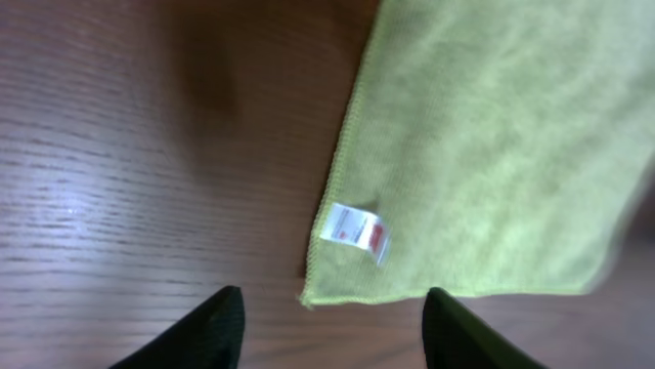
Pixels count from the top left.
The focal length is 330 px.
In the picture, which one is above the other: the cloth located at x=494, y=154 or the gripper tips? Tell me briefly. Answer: The cloth located at x=494, y=154 appears above the gripper tips in the picture.
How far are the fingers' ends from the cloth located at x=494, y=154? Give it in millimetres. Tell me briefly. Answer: About 161 mm.
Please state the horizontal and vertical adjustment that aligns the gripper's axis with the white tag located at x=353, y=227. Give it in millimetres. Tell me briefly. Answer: Move 13 mm to the right and 28 mm down.
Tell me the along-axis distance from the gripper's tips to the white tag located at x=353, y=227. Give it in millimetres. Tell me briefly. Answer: Roughly 83 mm ahead of the tips.
